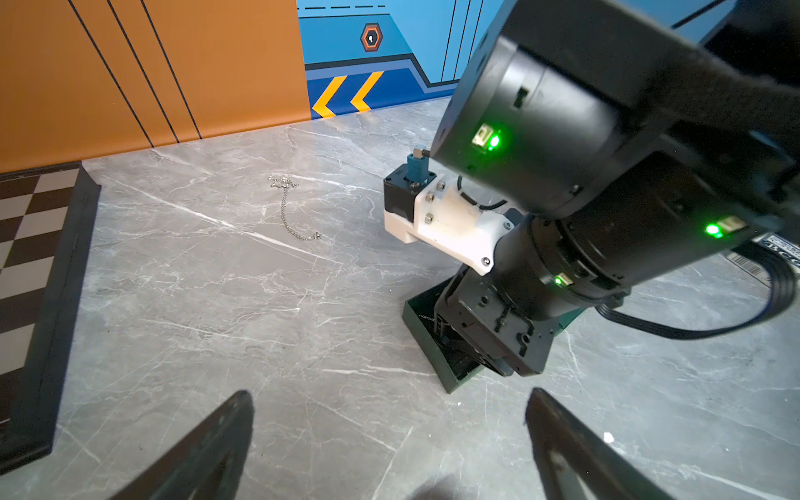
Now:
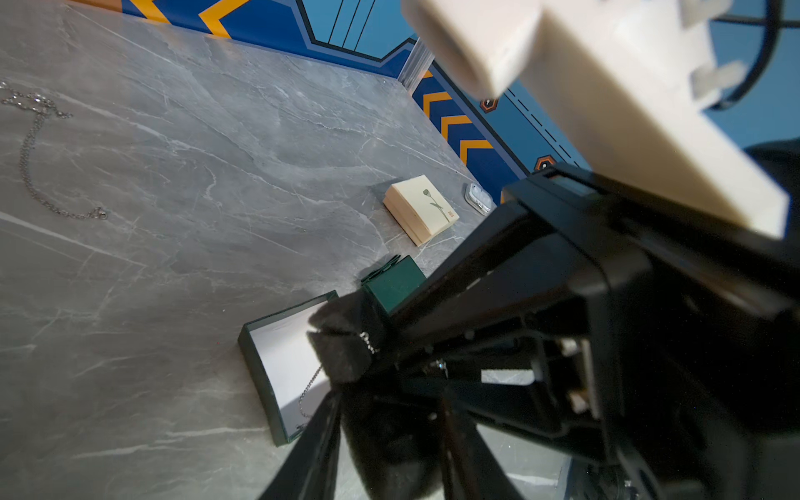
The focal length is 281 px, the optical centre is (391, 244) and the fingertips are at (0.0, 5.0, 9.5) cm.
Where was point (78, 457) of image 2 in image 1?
[325, 370]
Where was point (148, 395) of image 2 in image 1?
[353, 341]
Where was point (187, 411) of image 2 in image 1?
[376, 353]
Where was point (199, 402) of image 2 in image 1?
[383, 349]
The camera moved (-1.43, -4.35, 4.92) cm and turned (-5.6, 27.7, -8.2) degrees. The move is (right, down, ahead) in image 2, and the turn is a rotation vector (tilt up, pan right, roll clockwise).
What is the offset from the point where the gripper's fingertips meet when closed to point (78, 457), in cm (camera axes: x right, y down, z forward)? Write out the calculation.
In image 1: (325, 370)
Lens distortion: small
Corrected for the turn = (325, 370) rotated by (5.6, -27.7, 8.2) degrees = (133, 345)
Parallax in y = 345 − 457 = -112 px
Pixels from centre = 345 − 244 = 101 px
Depth = (focal length × move down − pixels from centre × move ahead) ÷ parallax = (281 × (-4.35) − 101 × 4.92) ÷ (-112) = (-1222.35 − 496.92) ÷ (-112) = -1719.27 ÷ (-112) = 15.4 cm
Right of the camera ≈ -17.2 cm
Down from the camera ≈ 11.0 cm
From the fingertips = (right, down, depth) − fingertips = (-17.2, 11.0, 15.4) − (0.0, 5.0, 9.5) = (-17.2, 6.0, 5.9) cm
If I closed now, would that point be between the fingertips? no
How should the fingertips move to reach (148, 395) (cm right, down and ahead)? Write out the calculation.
In image 1: (353, 341)
Lens distortion: small
Corrected for the turn = (353, 341) rotated by (5.6, -27.7, 8.2) degrees = (180, 310)
Parallax in y = 310 − 395 = -85 px
Pixels from centre = 310 − 244 = 66 px
Depth = (focal length × move down − pixels from centre × move ahead) ÷ parallax = (281 × (-4.35) − 66 × 4.92) ÷ (-85) = (-1222.35 − 324.72) ÷ (-85) = -1547.07 ÷ (-85) = 18.2 cm
Right of the camera ≈ -15.8 cm
Down from the camera ≈ 9.2 cm
From the fingertips = (right, down, depth) − fingertips = (-15.8, 9.2, 18.2) − (0.0, 5.0, 9.5) = (-15.8, 4.2, 8.7) cm
If I closed now, would that point be between the fingertips? no
